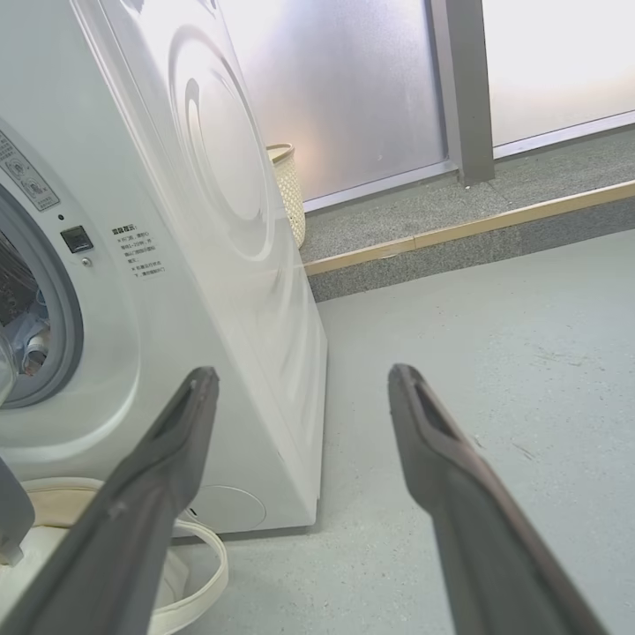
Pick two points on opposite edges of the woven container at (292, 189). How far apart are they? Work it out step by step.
Real size ~ 20.3 cm
Edge pixels: (279, 144), (304, 231)
Apparent size = sqrt((304 - 279)**2 + (231 - 144)**2) = 91 px
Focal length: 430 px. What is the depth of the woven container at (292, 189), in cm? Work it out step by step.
Depth = focal length * real size / apparent size = 430 * 20.3 / 91 = 95.9 cm
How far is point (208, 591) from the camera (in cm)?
38.2
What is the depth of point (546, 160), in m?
1.04
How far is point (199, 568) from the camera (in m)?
0.57
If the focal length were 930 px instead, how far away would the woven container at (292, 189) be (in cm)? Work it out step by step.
Depth = focal length * real size / apparent size = 930 * 20.3 / 91 = 207.5 cm
